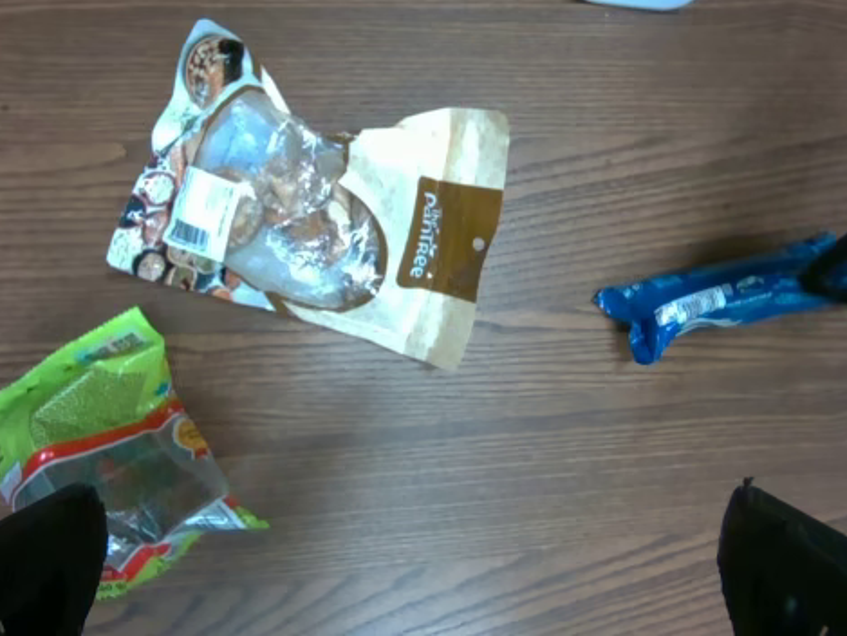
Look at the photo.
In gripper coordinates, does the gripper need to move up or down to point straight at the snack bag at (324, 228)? In the tool frame, pointing straight at the snack bag at (324, 228) requires the gripper to move down.
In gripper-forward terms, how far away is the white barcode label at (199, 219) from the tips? That'd be 259 mm.
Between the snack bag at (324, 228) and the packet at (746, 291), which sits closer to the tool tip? The snack bag is nearest.
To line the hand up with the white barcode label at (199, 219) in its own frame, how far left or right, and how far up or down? Shift 120 mm to the left and 29 mm down.
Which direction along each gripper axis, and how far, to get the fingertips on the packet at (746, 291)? The hand-frame displacement from the fingertips to the packet at (746, 291) is 221 mm to the right, 82 mm down and 276 mm forward.
